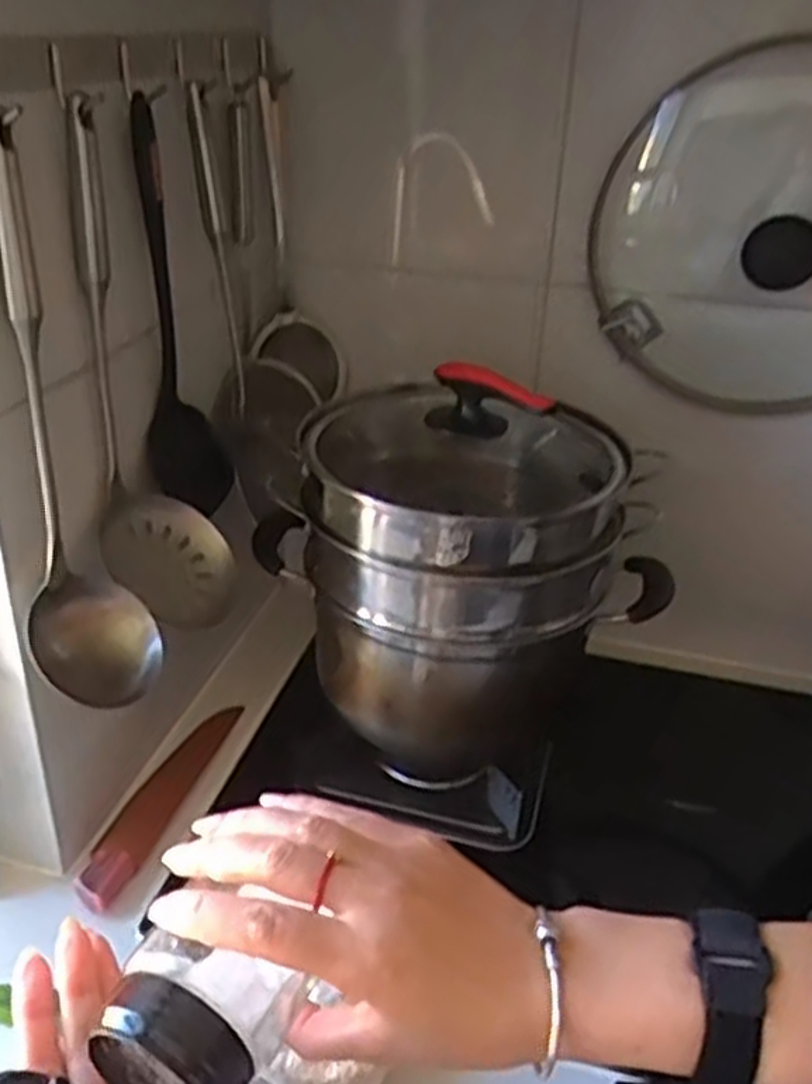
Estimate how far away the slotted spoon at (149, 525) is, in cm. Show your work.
Edge pixels: (64, 104), (227, 611)
Actual size across the line of sight ≈ 36.5 cm
Apparent size = √((227 - 64)² + (611 - 104)²) = 533 px
Focal length ≈ 950 px
Distance = focal length × actual size / apparent size = 950 × 36.5 / 533 = 65.1 cm
